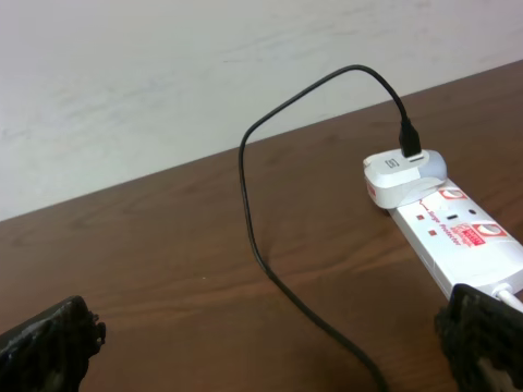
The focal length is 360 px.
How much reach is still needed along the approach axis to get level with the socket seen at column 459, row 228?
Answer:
17.5 centimetres
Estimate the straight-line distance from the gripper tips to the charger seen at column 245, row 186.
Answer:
39.4 centimetres
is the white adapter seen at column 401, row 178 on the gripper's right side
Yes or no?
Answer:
yes
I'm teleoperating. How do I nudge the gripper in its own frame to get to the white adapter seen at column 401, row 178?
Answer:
right 12.6 centimetres, down 4.7 centimetres and forward 22.4 centimetres
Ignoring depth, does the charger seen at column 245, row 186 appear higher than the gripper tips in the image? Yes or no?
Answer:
yes
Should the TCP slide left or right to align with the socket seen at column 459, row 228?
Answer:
right
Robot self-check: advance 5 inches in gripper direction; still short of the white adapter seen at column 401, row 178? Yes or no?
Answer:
yes
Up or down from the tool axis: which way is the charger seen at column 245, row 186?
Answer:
down
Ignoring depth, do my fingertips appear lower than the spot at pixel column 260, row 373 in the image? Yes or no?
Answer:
no
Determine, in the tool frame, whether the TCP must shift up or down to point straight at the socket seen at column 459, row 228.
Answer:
down
